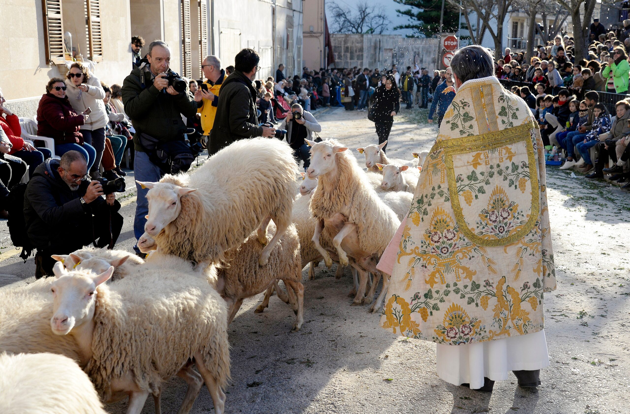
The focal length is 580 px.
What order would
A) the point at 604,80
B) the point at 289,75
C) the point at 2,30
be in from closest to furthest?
1. the point at 2,30
2. the point at 604,80
3. the point at 289,75

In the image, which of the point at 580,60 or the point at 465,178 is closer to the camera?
the point at 465,178

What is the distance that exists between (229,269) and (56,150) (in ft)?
15.2

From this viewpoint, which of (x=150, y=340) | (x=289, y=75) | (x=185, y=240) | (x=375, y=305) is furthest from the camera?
(x=289, y=75)

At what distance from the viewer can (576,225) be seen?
25.4 ft

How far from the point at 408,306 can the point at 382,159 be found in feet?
14.4

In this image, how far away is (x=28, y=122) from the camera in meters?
8.52

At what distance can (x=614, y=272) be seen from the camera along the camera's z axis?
590 centimetres

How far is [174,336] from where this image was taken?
321cm

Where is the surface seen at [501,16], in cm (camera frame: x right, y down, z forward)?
(980, -999, 3039)

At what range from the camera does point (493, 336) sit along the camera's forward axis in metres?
3.41

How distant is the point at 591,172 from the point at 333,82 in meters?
19.8

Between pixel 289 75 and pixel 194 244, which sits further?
pixel 289 75

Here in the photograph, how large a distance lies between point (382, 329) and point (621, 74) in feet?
39.6

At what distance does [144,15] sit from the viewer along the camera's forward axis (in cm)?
1459

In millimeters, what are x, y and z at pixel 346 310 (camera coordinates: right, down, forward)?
(284, 920, 5156)

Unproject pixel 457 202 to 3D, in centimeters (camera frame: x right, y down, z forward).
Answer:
(84, -3, 340)

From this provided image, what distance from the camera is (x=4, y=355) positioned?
243cm

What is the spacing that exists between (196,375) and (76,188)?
201cm

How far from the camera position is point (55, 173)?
455cm

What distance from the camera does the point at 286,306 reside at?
532cm

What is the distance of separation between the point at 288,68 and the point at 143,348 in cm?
3004
